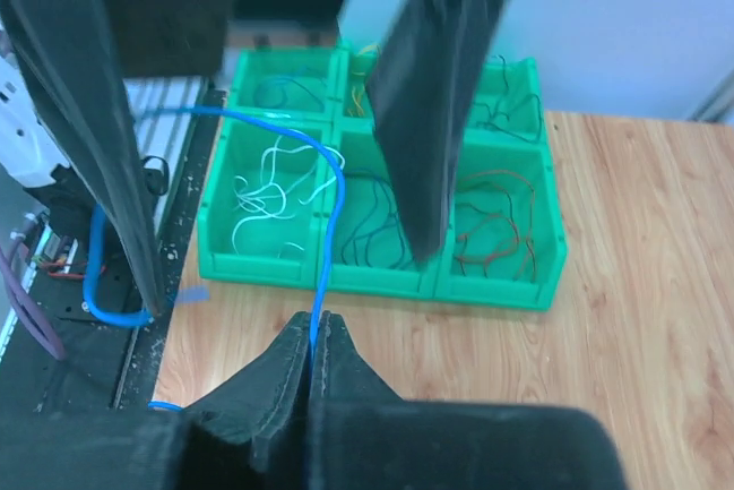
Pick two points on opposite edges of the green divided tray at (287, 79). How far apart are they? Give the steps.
True size ≈ 12.7 cm
Edges: (234, 80), (342, 86)
Apparent size = √((342 - 234)² + (86 - 80)²) = 108 px
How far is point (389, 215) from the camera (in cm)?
56.2
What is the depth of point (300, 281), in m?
0.498
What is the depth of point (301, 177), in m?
0.598
